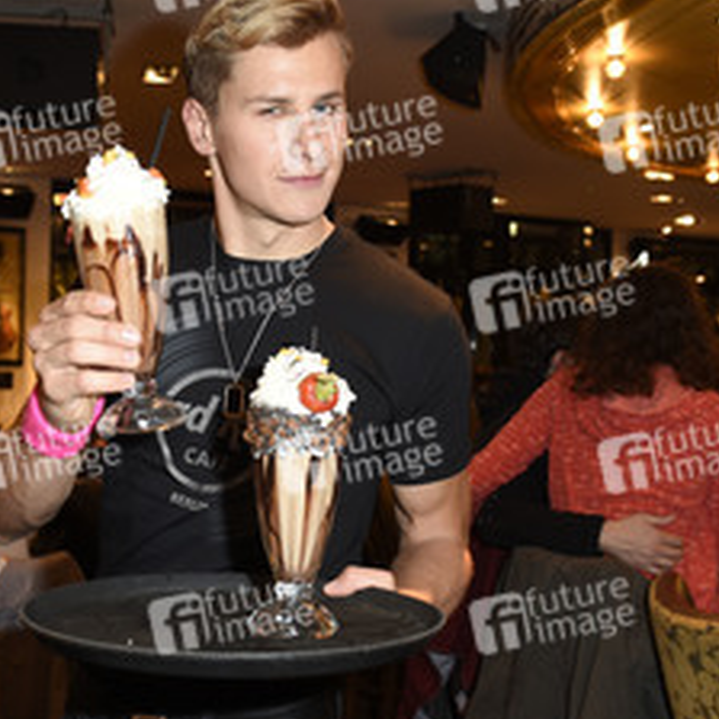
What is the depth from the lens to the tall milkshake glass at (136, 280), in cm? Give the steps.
Edge pixels: (111, 145), (132, 434)
Physical span across the view ≈ 24.2 cm
Span in the image = √((132 − 111)² + (434 − 145)²) = 290 px
Focal length ≈ 1130 px
Distance = focal length × physical span ÷ span in the image = 1130 × 24.2 ÷ 290 = 94.3 cm
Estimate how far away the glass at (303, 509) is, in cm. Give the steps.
Edge pixels: (305, 348), (283, 639)
Physical span across the view ≈ 25.3 cm
Span in the image = √((305 − 283)² + (639 − 348)²) = 292 px
Distance = focal length × physical span ÷ span in the image = 1130 × 25.3 ÷ 292 = 97.9 cm
